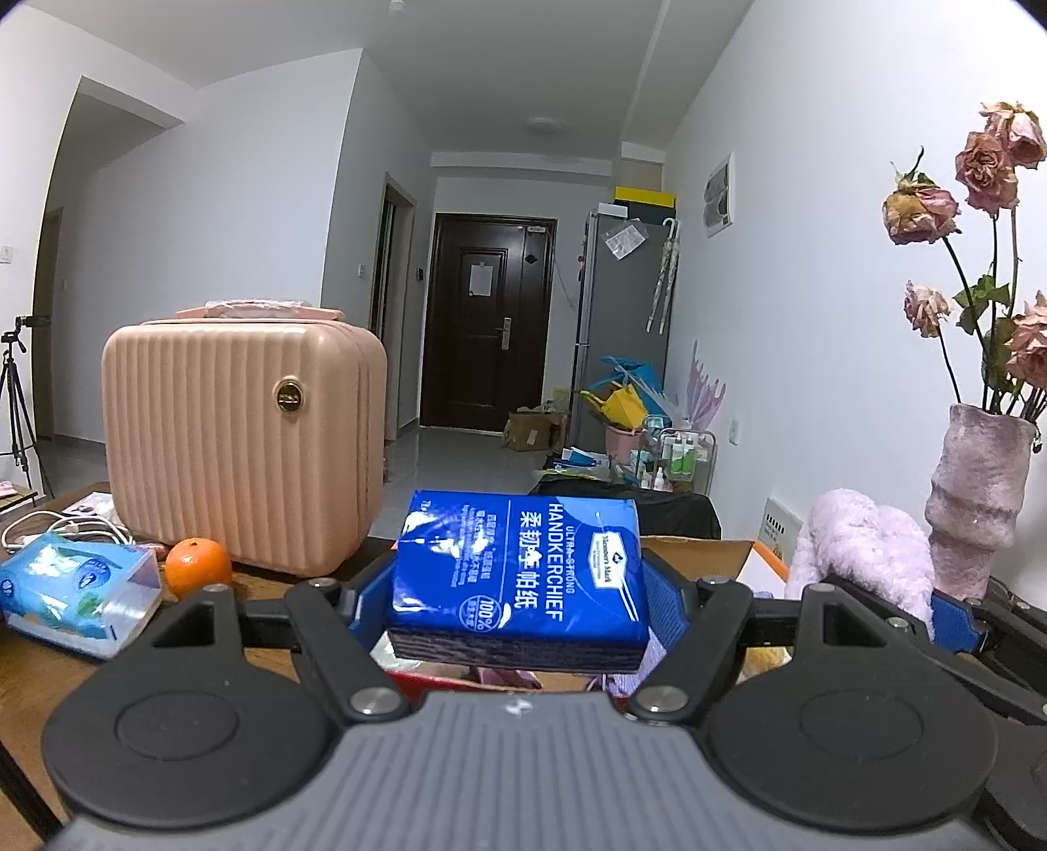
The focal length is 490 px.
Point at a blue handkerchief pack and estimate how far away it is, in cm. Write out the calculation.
Position in the image: (521, 577)
Edges: (392, 571), (646, 591)
Size in the image = √((646 - 392)² + (591 - 571)²) = 255 px
True size ≈ 6.9 cm
Distance = focal length × true size / size in the image = 490 × 6.9 / 255 = 13.3 cm
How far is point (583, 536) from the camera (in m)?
0.139
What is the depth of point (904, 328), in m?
0.766
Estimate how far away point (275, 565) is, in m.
0.400
